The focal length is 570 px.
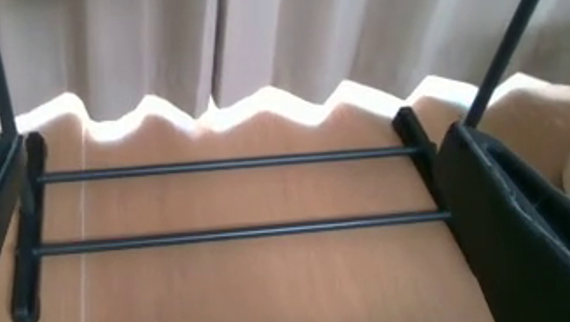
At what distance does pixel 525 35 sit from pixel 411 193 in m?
0.439

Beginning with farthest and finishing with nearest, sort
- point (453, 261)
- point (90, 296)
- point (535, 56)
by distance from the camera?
1. point (535, 56)
2. point (453, 261)
3. point (90, 296)

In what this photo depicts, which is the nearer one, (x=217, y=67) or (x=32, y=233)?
(x=32, y=233)

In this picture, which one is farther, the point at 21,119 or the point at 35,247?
the point at 21,119

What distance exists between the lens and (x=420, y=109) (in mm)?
1305

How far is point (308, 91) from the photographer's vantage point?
121.4 centimetres

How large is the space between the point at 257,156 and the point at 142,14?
0.342m

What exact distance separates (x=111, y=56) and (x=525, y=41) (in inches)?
33.90

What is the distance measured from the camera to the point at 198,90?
42.98 inches

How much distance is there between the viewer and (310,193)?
1.075m

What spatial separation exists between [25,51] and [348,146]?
650 mm

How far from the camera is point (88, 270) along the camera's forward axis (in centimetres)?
88.4

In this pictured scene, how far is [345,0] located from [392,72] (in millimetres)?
222

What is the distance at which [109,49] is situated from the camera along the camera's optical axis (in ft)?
3.227

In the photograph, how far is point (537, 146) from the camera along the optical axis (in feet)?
4.127

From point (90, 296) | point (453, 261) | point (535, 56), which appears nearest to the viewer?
point (90, 296)

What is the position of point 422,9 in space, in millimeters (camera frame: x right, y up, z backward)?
(251, 283, -1130)

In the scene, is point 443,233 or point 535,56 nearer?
point 443,233

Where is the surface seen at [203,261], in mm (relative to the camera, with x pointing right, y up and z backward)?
(-135, -166, -933)

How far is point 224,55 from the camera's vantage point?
1.062 m

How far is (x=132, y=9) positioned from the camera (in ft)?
3.187

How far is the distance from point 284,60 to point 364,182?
0.294m

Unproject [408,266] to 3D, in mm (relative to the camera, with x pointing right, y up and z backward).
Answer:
(200, -176, -990)
